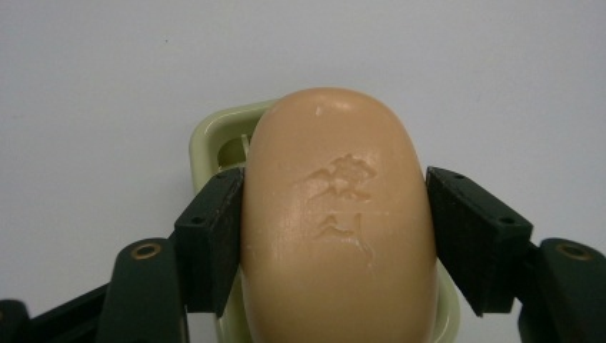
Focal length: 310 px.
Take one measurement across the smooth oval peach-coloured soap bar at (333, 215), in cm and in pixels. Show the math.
Actual size ≈ 5.2 cm
Endpoints: (243, 215), (429, 215)
Size in pixels = 429 - 243 = 186 px
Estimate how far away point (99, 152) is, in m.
0.170
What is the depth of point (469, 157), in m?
0.176
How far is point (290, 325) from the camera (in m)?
0.072
